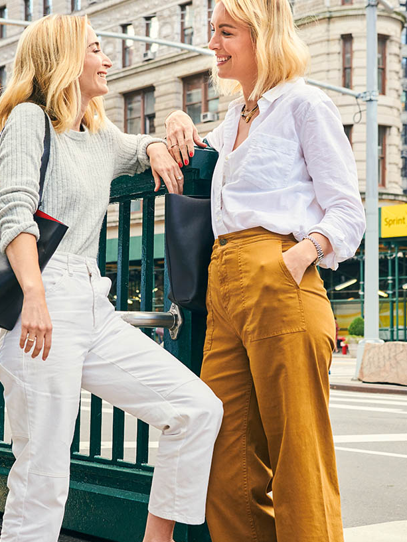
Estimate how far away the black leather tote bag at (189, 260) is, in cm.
316.4
